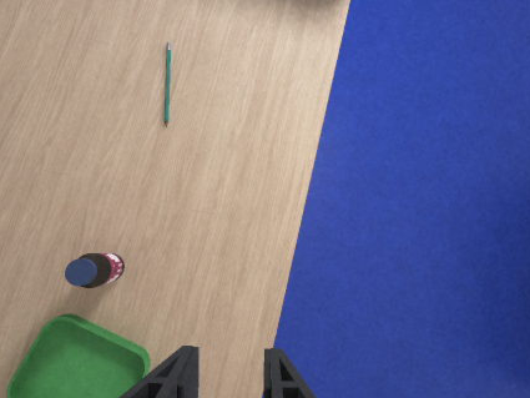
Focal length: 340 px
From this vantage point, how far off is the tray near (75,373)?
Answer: Around 46.5 cm.
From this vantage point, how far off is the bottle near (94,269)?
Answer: Around 37.7 cm.
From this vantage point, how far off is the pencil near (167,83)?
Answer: Around 55.2 cm.
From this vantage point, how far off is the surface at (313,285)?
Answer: Around 121.4 cm.
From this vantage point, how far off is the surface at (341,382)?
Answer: Around 117.9 cm.
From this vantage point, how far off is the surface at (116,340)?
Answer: Around 46.5 cm.
